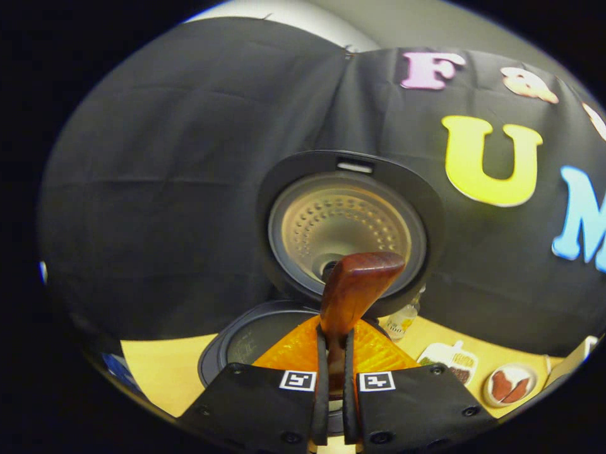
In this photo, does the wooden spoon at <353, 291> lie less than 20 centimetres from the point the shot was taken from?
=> yes
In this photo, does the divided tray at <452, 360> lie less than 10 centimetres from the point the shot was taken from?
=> no
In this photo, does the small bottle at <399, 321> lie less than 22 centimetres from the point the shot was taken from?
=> no
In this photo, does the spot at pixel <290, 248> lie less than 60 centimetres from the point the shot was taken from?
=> yes
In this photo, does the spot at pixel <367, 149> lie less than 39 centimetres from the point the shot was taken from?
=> no
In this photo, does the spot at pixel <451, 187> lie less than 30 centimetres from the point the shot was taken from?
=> no
